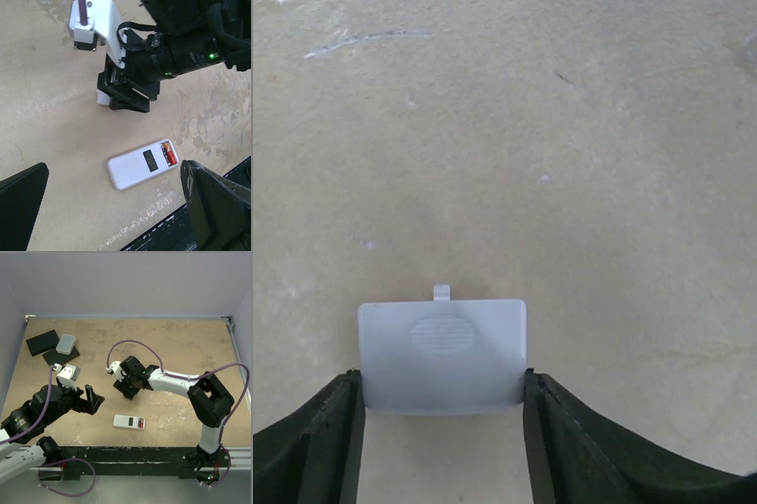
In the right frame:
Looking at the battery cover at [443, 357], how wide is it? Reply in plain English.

From the image, the width of the battery cover at [443, 357] is estimated at 48mm.

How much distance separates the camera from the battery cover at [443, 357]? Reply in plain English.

Seen from the camera, the battery cover at [443, 357] lies at a depth of 146mm.

